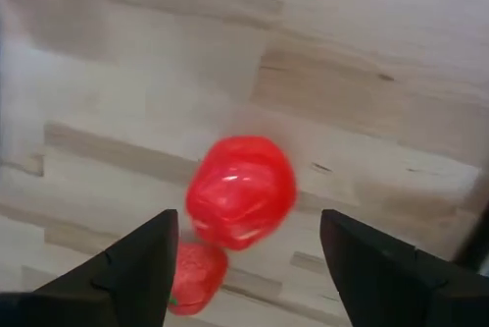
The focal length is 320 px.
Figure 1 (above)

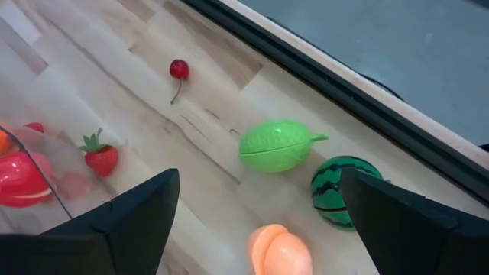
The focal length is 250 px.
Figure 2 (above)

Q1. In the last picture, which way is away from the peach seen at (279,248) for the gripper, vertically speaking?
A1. up

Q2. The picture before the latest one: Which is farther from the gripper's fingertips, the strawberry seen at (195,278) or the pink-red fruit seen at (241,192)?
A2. the strawberry

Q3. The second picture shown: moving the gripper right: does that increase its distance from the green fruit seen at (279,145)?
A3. no

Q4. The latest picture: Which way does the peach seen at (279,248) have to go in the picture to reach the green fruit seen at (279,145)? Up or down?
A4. up

